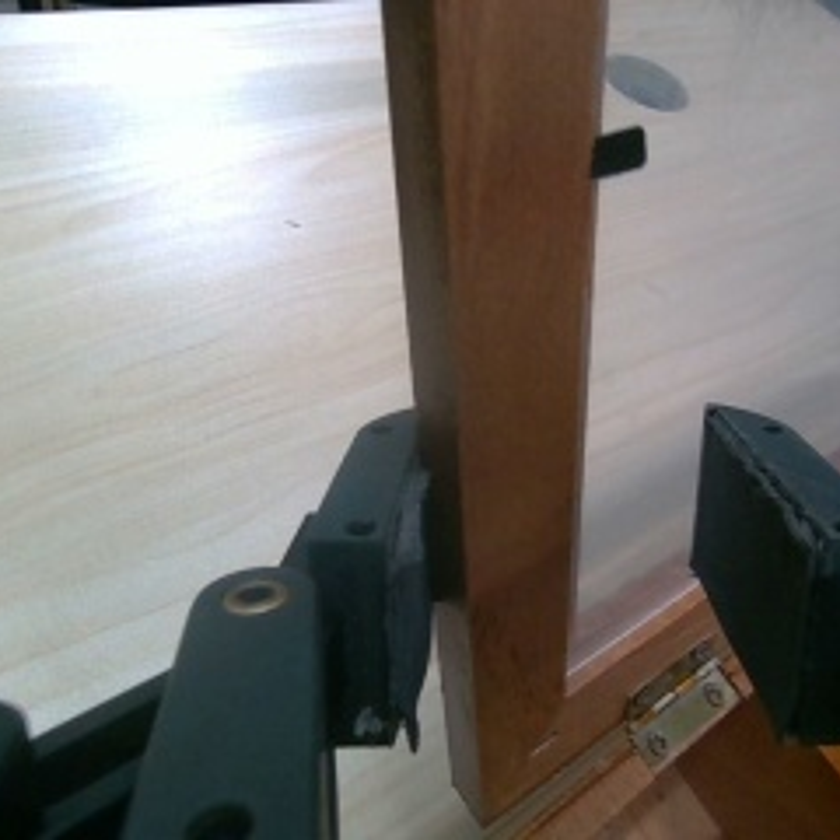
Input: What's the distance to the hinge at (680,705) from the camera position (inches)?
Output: Roughly 5.2 in from the viewpoint.
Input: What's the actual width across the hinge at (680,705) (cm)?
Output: I'd put it at 1.2 cm.
